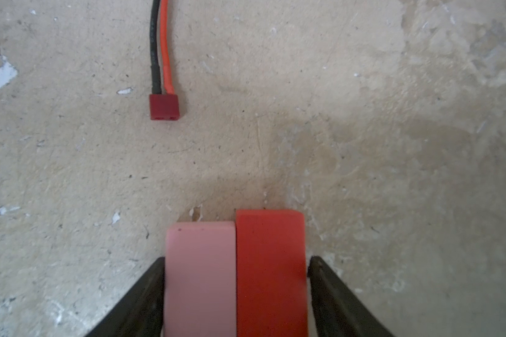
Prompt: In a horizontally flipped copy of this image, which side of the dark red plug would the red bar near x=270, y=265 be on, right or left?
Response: left

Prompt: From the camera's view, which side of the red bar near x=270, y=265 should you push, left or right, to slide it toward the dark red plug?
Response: right

